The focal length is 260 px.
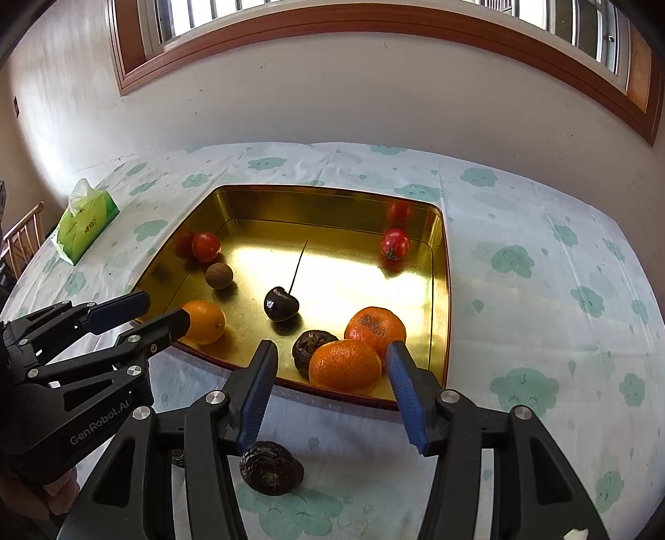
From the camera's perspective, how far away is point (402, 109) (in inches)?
17.65

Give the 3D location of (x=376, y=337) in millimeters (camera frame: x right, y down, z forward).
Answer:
(28, 42, 158)

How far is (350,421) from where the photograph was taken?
15.2 centimetres

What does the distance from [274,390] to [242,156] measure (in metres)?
0.408

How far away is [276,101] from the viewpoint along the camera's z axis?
1.638 feet

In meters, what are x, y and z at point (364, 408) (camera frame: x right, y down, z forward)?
(0.022, 0.093, 0.157)

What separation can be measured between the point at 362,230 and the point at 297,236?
0.220 feet

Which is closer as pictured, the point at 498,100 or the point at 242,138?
the point at 498,100

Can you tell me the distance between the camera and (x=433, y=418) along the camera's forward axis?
65mm

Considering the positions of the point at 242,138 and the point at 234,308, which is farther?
the point at 242,138

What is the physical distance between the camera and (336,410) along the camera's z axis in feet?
0.516

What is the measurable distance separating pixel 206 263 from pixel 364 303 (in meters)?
0.166

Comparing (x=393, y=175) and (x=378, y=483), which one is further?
(x=393, y=175)

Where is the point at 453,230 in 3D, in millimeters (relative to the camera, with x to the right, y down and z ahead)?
(135, -45, 269)

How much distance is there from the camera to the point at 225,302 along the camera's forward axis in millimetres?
219

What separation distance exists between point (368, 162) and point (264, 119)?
0.335 meters

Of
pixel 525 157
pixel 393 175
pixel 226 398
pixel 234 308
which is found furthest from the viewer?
pixel 525 157

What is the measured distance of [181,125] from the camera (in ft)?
1.925

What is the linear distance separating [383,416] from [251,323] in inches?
4.93

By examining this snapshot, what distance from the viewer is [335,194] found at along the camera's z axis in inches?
9.60

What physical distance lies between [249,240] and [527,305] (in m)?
0.294

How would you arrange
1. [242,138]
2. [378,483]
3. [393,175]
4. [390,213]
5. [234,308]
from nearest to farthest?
[378,483], [234,308], [390,213], [393,175], [242,138]

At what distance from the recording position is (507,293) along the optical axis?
21.1cm
